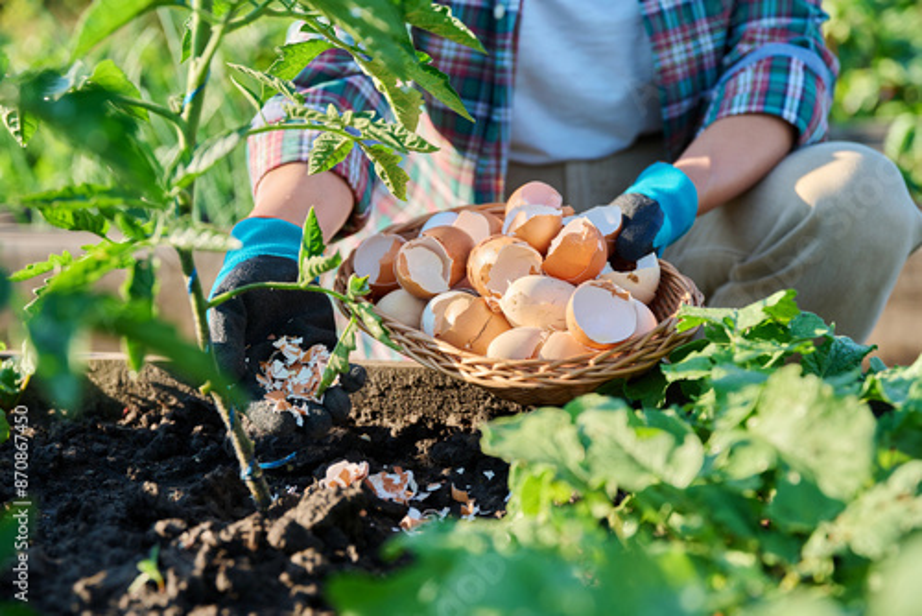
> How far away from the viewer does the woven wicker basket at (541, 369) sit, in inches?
Roughly 35.6 in.
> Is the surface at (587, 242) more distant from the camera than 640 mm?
Yes.
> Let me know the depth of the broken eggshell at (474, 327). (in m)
Roughly 0.976 m.
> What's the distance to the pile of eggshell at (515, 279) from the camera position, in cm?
That's 100.1 cm.
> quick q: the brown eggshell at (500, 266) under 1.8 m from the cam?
Yes.
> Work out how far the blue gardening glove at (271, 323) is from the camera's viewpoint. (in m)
Close to 0.988 m.
